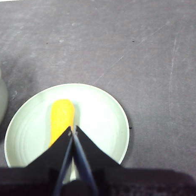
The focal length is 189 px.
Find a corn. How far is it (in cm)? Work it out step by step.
Position in the image: (60, 116)
Edge pixels: (50, 122), (73, 123)
Size in the image = √((73 - 50)² + (123 - 122)²) = 23 px
Actual size ≈ 3.7 cm
Depth = focal length · actual size / size in the image = 189 · 3.7 / 23 = 30.4 cm
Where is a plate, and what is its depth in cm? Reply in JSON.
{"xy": [103, 116], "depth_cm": 33.5}
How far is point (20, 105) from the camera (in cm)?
39.1
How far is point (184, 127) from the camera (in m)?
0.304
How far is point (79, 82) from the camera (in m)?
0.409
